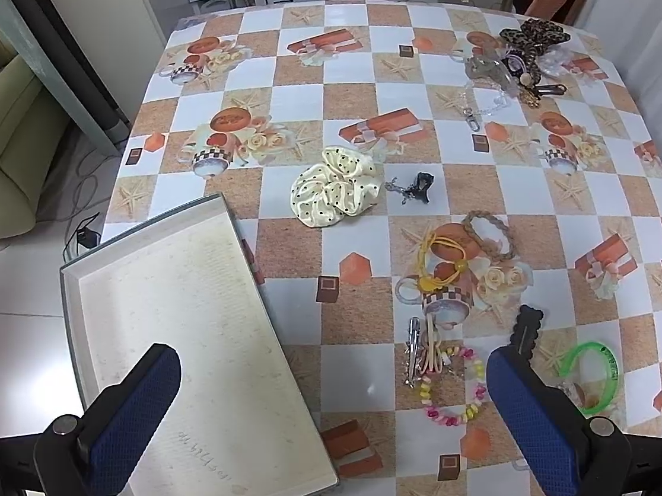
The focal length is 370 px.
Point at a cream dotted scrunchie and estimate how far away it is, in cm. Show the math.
Location: (342, 186)
Edges: (290, 200), (375, 168)
Apparent size = √((375 - 290)² + (200 - 168)²) = 91 px
Physical size ≈ 9.2 cm
Depth = focal length × physical size / apparent size = 370 × 9.2 / 91 = 37.4 cm
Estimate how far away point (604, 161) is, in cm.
39.0
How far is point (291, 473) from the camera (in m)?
0.277
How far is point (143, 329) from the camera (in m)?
0.330
